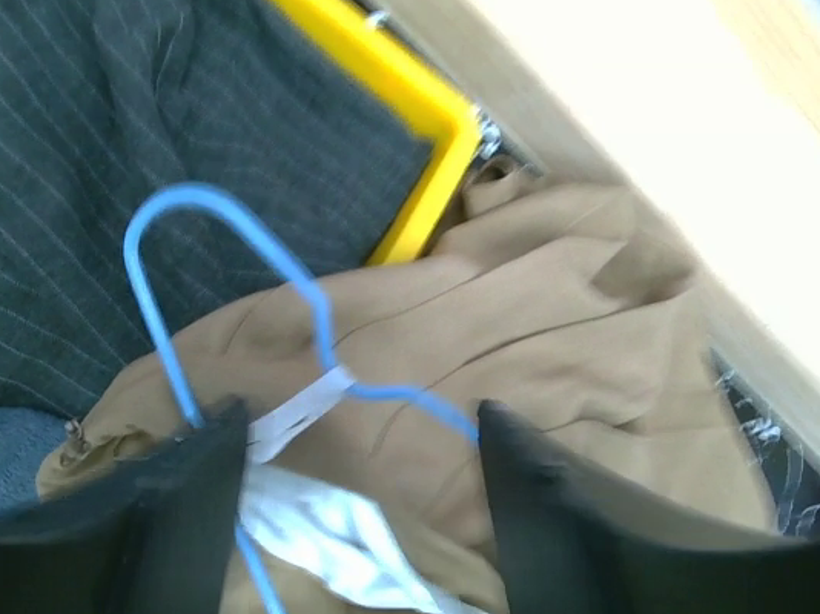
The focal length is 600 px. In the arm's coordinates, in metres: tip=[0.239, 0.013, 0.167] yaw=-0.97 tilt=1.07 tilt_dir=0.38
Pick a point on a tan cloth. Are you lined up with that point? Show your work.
Tan cloth: at (550, 306)
Going straight down, the gripper lands at: (264, 418)
Gap right in the picture ≈ 0.129 m
Gap up in the picture ≈ 0.056 m
Picture right, in the arm's axes = (cos(yaw), sin(yaw)) = (cos(-0.97), sin(-0.97)) = (0.565, -0.825)
Picture up, in the arm's axes = (-sin(yaw), cos(yaw)) = (0.825, 0.565)
Move = gap right × picture right + gap up × picture up = 0.129 × (0.565, -0.825) + 0.056 × (0.825, 0.565) = (0.119, -0.075) m
Target = tip + move = (0.239, 0.013) + (0.119, -0.075) = (0.358, -0.062) m
Distance to move = √(0.119² + (-0.075)²) = 0.141 m
Lined up (within 0.02 m)? 0.141 ≥ 0.02, so no
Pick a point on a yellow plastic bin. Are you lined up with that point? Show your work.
Yellow plastic bin: at (435, 111)
Going straight down, the gripper lands at: (264, 418)
Gap right in the picture ≈ 0.068 m
Gap up in the picture ≈ 0.143 m
Picture right, in the arm's axes = (cos(yaw), sin(yaw)) = (cos(-0.97), sin(-0.97)) = (0.565, -0.825)
Picture up, in the arm's axes = (-sin(yaw), cos(yaw)) = (0.825, 0.565)
Move = gap right × picture right + gap up × picture up = 0.068 × (0.565, -0.825) + 0.143 × (0.825, 0.565) = (0.156, 0.025) m
Target = tip + move = (0.239, 0.013) + (0.156, 0.025) = (0.395, 0.038) m
Distance to move = √(0.156² + 0.025²) = 0.158 m
Lined up (within 0.02 m)? 0.158 ≥ 0.02, so no
